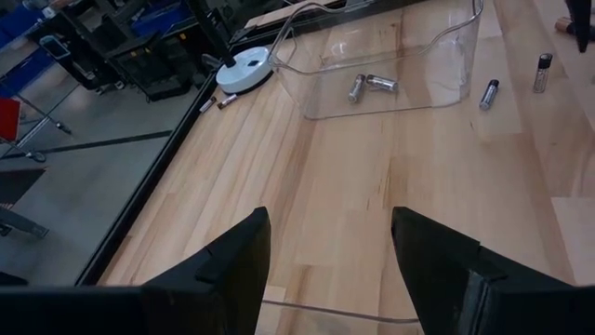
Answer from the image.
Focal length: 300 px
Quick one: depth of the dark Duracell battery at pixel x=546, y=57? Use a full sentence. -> From the viewpoint of this photo, the dark Duracell battery at pixel x=546, y=57 is 30.5 cm away.
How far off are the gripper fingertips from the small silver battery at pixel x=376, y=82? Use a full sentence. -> The gap between the jaw tips and the small silver battery at pixel x=376, y=82 is about 30.0 cm.
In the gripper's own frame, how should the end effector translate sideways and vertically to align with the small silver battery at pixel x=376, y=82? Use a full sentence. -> To line the gripper up with the small silver battery at pixel x=376, y=82 in its own frame, it should move 8.4 cm to the right and 3.1 cm up.
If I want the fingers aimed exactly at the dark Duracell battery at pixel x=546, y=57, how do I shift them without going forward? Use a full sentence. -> The sideways and vertical offset from the gripper's axis to the dark Duracell battery at pixel x=546, y=57 is 24.1 cm to the right and 6.0 cm up.
